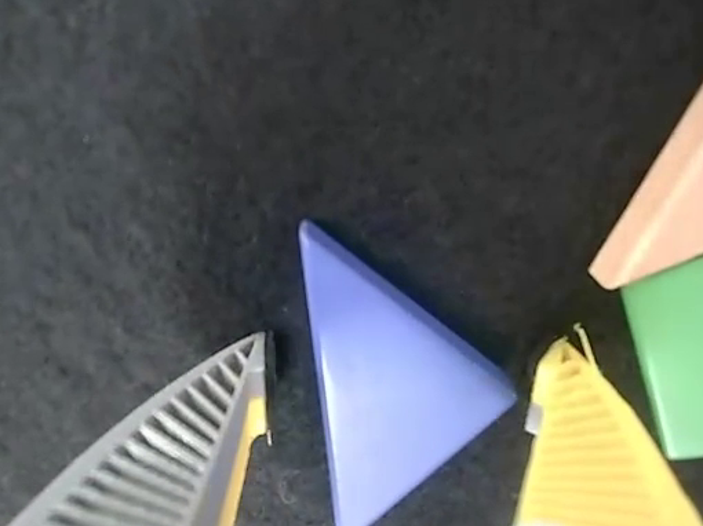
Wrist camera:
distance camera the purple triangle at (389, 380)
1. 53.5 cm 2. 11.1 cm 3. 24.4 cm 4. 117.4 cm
2
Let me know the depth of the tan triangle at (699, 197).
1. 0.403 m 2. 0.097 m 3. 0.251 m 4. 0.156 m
2
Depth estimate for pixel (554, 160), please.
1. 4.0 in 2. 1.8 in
1
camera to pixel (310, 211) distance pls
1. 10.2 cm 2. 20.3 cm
1
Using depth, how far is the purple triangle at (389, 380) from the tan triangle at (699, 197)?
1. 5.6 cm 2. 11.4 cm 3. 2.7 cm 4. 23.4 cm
1
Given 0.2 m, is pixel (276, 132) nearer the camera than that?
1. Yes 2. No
1
